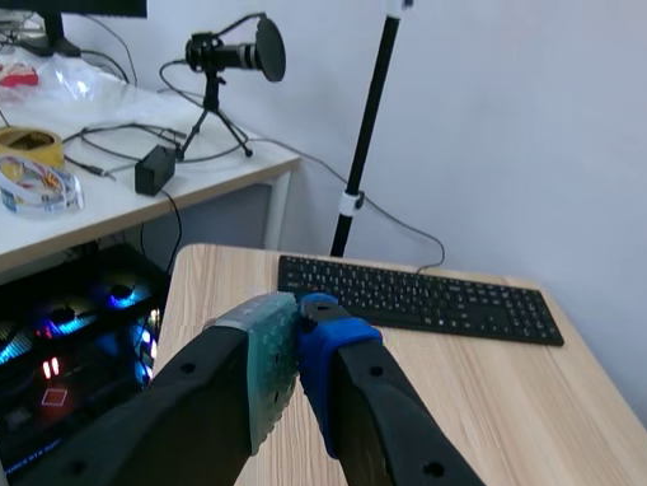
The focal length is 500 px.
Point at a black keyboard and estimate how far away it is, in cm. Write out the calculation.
Location: (421, 299)
Opposite edges: (279, 281), (554, 322)
Apparent size = sqrt((554 - 279)^2 + (322 - 281)^2) = 278 px
Physical size ≈ 40.5 cm
Distance from the camera = focal length * physical size / apparent size = 500 * 40.5 / 278 = 72.8 cm
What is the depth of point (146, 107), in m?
1.05
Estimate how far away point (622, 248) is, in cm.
73.6
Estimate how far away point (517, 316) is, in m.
0.72
